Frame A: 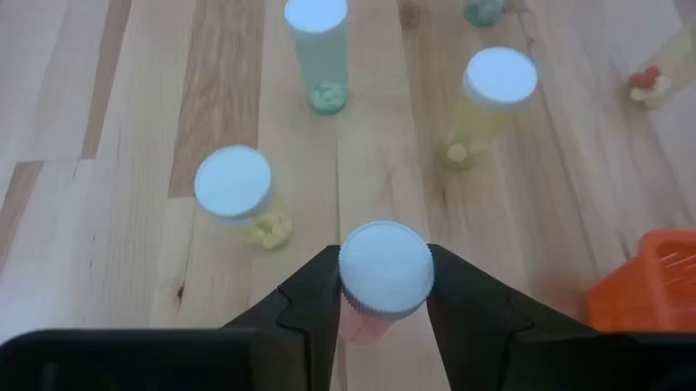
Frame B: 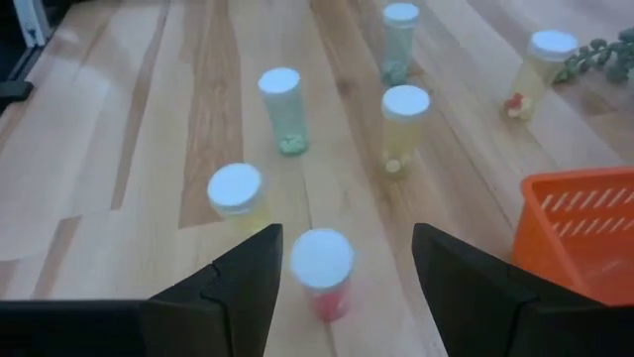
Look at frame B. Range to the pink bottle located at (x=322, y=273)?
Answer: Around 12.7 cm
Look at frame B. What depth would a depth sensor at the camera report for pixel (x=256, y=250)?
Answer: Around 8.2 cm
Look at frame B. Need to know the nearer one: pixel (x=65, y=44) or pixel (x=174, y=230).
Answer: Pixel (x=174, y=230)
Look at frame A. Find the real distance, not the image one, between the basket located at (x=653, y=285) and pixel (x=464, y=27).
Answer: Around 17.6 cm
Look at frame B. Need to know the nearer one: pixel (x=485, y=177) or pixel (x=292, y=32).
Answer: Pixel (x=485, y=177)
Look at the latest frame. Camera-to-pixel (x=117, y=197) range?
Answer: Around 23.6 cm
